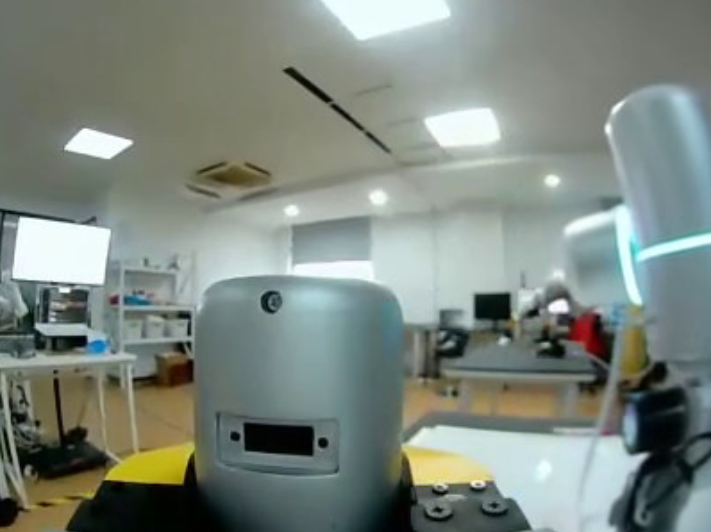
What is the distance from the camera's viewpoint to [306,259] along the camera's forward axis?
5939 mm

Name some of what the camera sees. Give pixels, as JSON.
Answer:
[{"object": "probe", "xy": [297, 454]}]

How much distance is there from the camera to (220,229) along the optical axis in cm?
542.2

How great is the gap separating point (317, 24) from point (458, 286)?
370.3cm

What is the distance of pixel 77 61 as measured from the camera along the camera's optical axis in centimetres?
177.9

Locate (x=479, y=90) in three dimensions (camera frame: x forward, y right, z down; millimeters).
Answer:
(2670, 1016, -1391)

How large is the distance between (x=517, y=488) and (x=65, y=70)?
3139 mm

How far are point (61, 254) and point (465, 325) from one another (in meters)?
4.384

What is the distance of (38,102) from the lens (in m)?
2.040

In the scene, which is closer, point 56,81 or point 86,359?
point 86,359

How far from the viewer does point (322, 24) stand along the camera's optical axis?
1955 mm

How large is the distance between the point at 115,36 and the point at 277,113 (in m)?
1.554

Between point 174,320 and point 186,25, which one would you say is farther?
point 174,320

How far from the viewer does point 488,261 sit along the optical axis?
470.0 cm

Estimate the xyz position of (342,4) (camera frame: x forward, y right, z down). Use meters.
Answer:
(1.678, -0.022, -1.404)

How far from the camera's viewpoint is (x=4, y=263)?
339.1 cm

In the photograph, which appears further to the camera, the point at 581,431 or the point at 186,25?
the point at 186,25

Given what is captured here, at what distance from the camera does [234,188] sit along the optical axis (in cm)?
476.1
